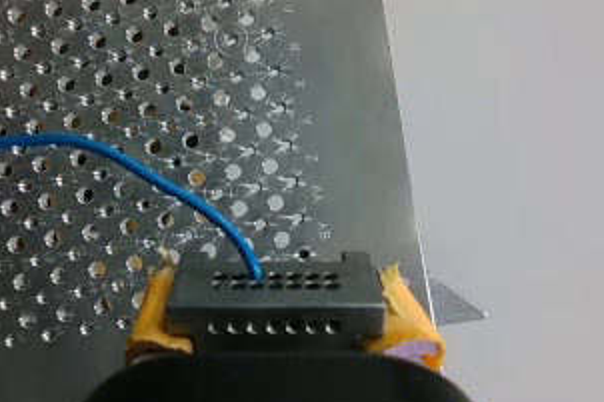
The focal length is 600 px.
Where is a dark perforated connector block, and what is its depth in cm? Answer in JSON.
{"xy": [313, 309], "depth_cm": 10.8}
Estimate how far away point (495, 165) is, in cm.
33.2
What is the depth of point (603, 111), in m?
0.326
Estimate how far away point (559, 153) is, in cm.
32.9
